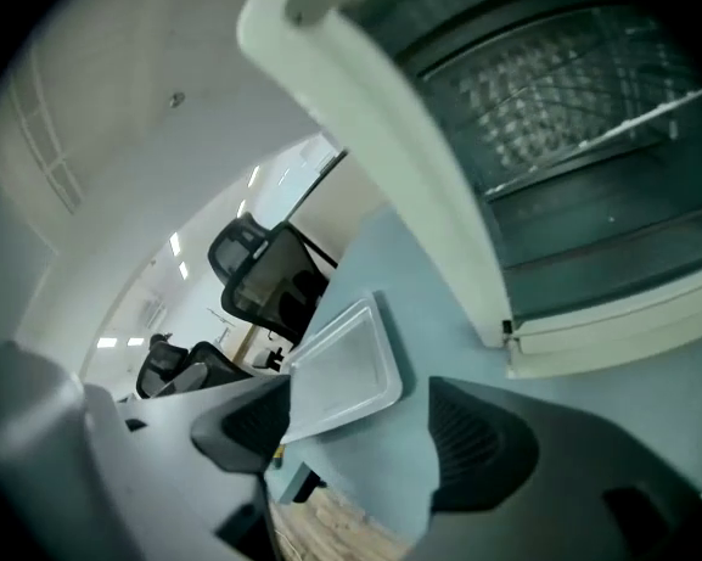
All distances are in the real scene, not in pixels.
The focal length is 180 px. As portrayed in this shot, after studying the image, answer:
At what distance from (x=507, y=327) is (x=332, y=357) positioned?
0.30 meters

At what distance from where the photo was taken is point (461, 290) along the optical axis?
0.10 meters

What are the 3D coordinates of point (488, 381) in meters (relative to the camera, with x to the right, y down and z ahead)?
(0.131, 0.096, 0.136)

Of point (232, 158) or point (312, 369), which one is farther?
point (232, 158)

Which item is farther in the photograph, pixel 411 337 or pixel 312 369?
pixel 312 369

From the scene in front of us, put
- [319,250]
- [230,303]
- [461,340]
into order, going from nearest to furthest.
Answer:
1. [461,340]
2. [230,303]
3. [319,250]

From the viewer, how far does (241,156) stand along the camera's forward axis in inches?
96.35

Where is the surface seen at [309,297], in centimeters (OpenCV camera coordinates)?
(-21.6, 8.8, 94.5)

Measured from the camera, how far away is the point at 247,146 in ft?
8.15

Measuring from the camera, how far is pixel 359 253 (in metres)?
0.57

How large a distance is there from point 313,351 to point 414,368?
26.8 centimetres

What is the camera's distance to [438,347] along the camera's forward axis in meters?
0.20

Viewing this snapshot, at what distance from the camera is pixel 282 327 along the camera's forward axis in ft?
2.60

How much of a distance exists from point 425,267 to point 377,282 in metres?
0.11

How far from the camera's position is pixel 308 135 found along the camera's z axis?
11.373 ft

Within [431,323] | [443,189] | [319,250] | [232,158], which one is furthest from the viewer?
[232,158]

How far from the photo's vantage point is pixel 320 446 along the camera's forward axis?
0.22m

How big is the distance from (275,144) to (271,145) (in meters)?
0.09

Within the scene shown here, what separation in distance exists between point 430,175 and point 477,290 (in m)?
0.07

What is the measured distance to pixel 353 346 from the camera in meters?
0.32

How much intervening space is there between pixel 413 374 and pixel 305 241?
0.96m

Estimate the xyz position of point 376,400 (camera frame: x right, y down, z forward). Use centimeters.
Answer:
(3.0, 14.5, 19.5)

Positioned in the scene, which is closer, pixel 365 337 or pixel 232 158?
pixel 365 337
